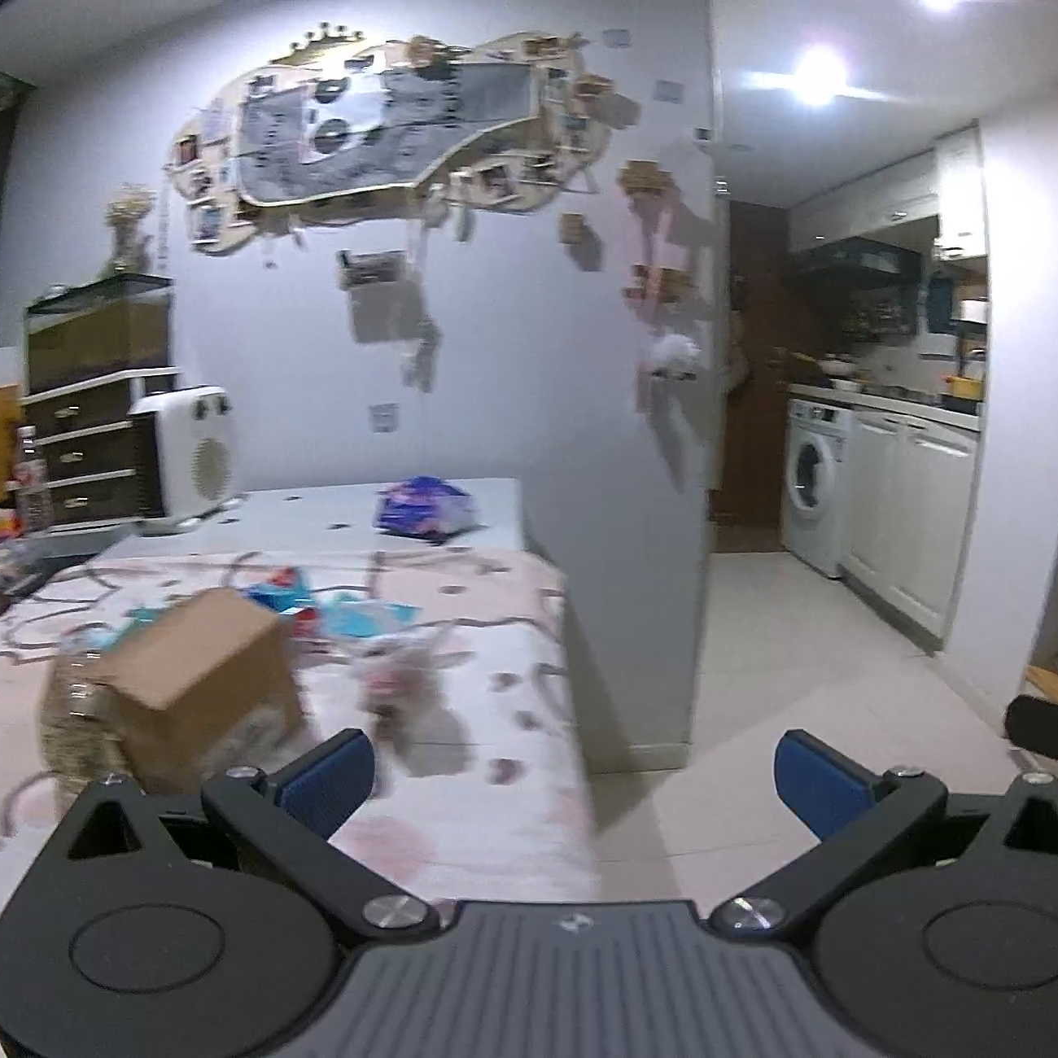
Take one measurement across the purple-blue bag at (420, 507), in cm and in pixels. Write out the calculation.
Real size ≈ 13.9 cm
Edges: (379, 500), (476, 517)
Size in pixels = √((476 − 379)² + (517 − 500)²) = 98 px
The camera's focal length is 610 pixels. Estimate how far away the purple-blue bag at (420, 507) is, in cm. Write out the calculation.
Depth = focal length × real size / size in pixels = 610 × 13.9 / 98 = 86.5 cm
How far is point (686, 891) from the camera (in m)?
1.123
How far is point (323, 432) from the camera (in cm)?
114.3
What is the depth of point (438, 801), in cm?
32.0
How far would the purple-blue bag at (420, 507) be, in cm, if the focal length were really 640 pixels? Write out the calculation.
Depth = focal length × real size / size in pixels = 640 × 13.9 / 98 = 90.8 cm
